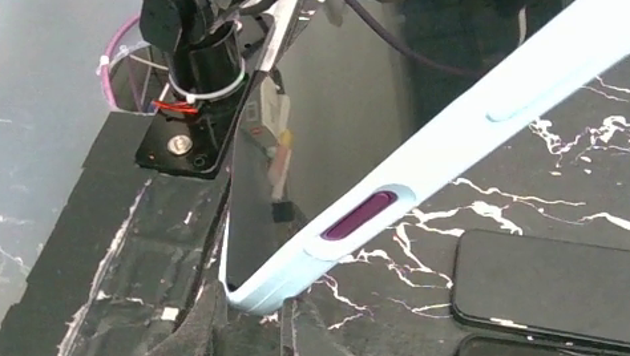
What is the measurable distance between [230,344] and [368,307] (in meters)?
0.093

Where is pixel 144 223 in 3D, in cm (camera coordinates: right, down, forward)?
(-12.8, 3.5, 42.5)

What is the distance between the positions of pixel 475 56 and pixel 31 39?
0.584m

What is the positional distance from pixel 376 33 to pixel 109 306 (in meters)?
0.323

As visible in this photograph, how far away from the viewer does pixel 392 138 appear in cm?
9.9

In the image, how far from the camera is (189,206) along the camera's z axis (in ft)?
1.428

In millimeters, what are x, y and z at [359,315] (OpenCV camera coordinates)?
(29, 90, 370)

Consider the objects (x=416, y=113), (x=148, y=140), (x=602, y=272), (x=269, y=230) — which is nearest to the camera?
(x=416, y=113)

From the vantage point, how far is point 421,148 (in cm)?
9.4

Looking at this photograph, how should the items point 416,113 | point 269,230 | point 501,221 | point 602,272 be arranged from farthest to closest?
point 501,221 → point 602,272 → point 269,230 → point 416,113

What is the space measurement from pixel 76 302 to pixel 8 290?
0.054 m

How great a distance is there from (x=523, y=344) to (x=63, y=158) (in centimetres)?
37.4

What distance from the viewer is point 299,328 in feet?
0.350

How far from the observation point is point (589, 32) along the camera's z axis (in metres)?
0.078

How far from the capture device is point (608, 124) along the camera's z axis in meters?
0.464

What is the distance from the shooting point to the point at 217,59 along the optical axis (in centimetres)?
45.8

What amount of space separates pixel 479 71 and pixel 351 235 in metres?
0.038

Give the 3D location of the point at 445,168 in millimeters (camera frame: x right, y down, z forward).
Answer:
(21, -1, 96)

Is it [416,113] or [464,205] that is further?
[464,205]

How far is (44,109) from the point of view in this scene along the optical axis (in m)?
0.507

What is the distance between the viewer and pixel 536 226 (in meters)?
0.407

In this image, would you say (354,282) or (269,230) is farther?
(354,282)

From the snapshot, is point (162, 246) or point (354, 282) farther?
point (162, 246)
